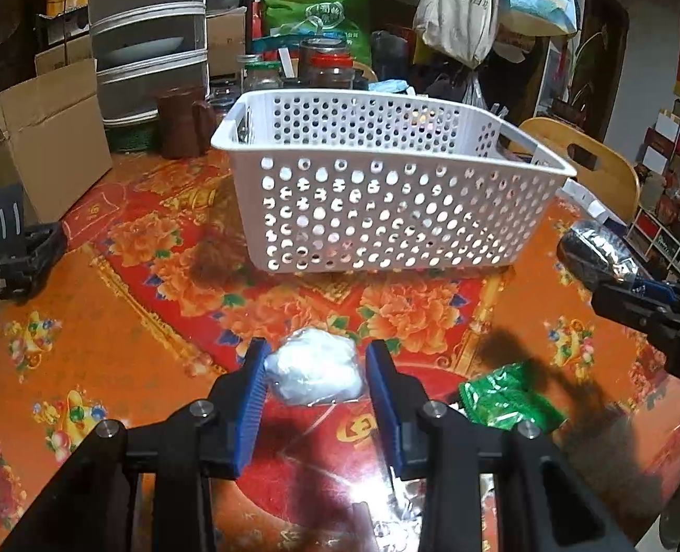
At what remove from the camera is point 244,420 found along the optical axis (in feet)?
0.246

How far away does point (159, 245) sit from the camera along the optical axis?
289mm

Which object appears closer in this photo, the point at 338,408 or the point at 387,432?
the point at 387,432

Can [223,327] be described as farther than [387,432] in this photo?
Yes

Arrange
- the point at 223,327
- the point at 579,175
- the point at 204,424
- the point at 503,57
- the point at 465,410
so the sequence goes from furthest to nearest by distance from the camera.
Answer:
the point at 503,57 > the point at 579,175 > the point at 223,327 > the point at 465,410 > the point at 204,424

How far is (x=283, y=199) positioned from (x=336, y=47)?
1.695 feet

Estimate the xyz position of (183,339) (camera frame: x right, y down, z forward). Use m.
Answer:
(-0.115, 0.048, 0.215)

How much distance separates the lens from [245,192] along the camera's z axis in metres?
0.201

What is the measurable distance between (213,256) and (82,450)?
25.0 centimetres

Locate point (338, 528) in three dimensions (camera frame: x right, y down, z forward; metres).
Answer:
(0.002, 0.138, 0.135)

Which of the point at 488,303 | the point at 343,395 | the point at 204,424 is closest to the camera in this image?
the point at 204,424

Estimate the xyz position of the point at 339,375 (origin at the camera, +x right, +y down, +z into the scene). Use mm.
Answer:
(0, 34, 105)

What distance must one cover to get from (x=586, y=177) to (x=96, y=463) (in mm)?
935

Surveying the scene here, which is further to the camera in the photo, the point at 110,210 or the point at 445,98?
the point at 445,98

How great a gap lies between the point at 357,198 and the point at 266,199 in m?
0.061

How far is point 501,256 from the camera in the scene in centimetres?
28.2

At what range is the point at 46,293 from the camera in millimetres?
220

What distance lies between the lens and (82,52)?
51.7 centimetres

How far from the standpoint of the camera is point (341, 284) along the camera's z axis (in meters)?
0.274

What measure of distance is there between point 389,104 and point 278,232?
0.791 feet

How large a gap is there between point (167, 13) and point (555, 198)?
2.410 feet

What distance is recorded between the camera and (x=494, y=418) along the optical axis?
0.575 feet

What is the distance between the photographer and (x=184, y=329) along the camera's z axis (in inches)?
8.73
